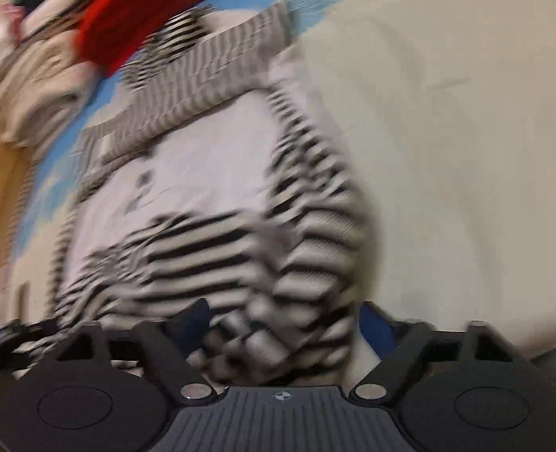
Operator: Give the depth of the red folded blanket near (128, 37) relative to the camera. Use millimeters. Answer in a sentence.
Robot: From the viewpoint of this photo, the red folded blanket near (128, 37) is 711 mm away.
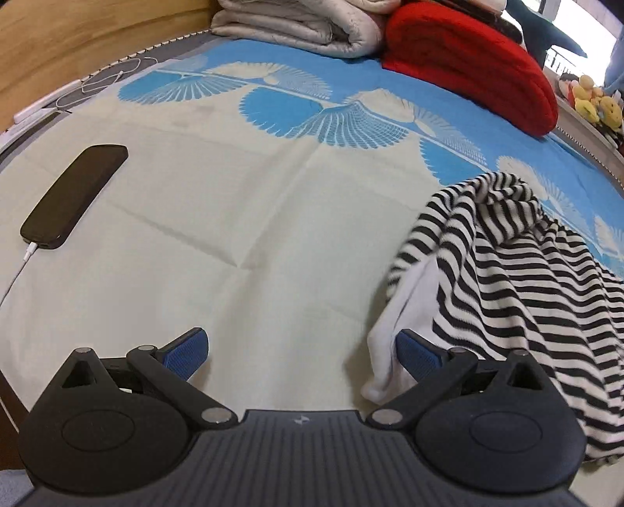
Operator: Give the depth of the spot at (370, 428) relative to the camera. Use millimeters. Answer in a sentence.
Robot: From the viewpoint of this photo, the spot at (370, 428) is 57 mm away.
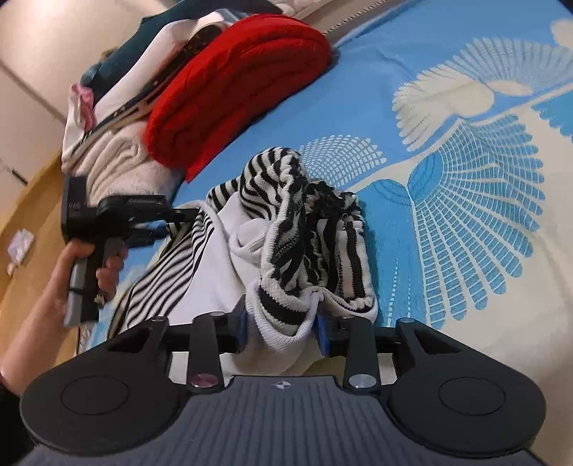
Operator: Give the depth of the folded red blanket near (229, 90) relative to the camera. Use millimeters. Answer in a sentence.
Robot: From the viewpoint of this photo, the folded red blanket near (229, 90) is 603 mm away.
